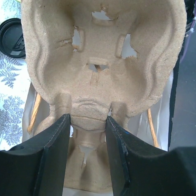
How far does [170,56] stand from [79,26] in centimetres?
7.8

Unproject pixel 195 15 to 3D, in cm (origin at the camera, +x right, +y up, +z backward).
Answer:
(28.0, 23.8, -47.4)

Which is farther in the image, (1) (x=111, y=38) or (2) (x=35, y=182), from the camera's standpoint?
(1) (x=111, y=38)

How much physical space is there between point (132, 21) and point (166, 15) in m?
0.03

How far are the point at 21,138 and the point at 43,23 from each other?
0.34 metres

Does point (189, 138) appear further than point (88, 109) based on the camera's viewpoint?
Yes

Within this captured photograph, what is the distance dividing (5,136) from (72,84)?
32.1cm

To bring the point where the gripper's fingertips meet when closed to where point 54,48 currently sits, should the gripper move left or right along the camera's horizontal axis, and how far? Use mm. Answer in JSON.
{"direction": "left", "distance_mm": 23}

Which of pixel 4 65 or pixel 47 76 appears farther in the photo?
pixel 4 65

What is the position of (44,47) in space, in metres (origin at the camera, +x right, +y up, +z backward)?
(-0.038, 0.036, -0.113)

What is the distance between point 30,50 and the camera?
11.2cm

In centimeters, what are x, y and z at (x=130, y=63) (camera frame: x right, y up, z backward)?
(2.8, 3.0, -14.0)

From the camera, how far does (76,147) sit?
0.572 ft

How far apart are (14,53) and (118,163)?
38.6cm

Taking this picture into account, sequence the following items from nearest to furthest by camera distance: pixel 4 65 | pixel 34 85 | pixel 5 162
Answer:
pixel 5 162
pixel 34 85
pixel 4 65

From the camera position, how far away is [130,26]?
5.19 inches

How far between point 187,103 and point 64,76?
16.74 inches

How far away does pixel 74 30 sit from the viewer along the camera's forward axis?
0.14 metres

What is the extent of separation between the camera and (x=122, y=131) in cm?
10.2

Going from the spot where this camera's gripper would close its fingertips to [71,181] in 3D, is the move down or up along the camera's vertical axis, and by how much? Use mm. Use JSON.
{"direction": "down", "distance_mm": 74}

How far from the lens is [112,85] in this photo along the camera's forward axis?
5.70 inches

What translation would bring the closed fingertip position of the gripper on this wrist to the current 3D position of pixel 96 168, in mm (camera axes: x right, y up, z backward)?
(8, -61, -33)

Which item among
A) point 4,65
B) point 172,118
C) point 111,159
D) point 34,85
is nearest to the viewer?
point 111,159

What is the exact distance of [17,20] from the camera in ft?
1.20

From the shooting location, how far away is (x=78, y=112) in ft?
0.45

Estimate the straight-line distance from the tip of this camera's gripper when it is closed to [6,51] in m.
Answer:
0.33

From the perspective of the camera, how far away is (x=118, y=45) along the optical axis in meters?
0.14
